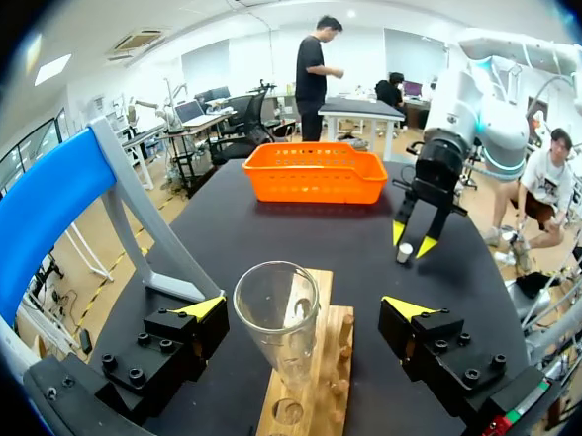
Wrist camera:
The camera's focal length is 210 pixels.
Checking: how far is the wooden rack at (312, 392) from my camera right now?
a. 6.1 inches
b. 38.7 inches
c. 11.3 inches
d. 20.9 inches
a
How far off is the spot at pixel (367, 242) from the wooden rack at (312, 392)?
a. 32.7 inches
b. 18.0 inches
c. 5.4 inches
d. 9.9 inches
d
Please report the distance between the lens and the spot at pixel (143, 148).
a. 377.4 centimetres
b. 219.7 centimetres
a
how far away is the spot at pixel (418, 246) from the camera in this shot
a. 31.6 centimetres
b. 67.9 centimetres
a
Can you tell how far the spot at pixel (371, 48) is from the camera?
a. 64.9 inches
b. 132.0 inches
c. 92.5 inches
b
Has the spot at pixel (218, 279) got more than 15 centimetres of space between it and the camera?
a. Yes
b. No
a
